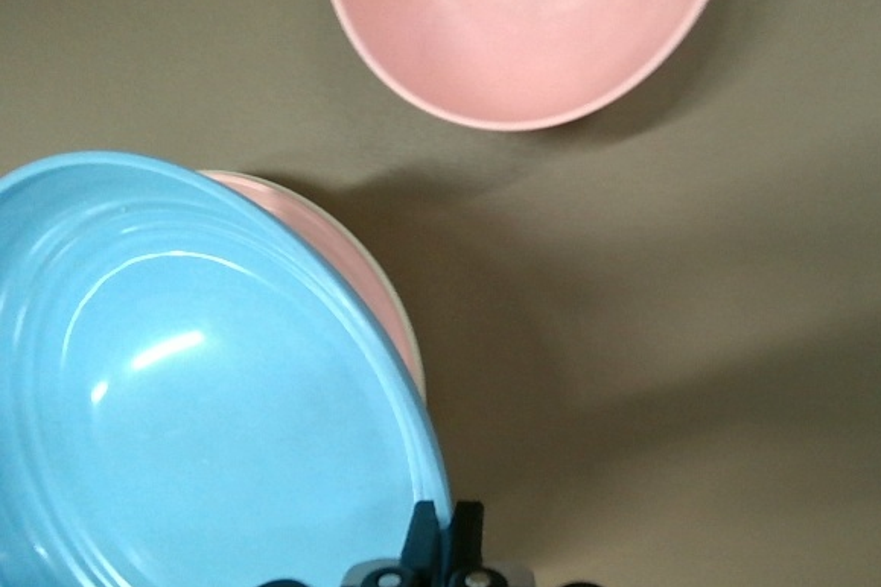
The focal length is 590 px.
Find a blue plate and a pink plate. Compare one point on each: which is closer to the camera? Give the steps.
Blue plate: at (215, 425), depth ≈ 16.1 cm
Pink plate: at (492, 41), depth ≈ 23.5 cm
Comparison: 16.1 < 23.5
Closer to the camera: blue plate
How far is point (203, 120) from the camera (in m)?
0.283
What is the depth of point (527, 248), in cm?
26.1
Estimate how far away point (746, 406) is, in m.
0.254
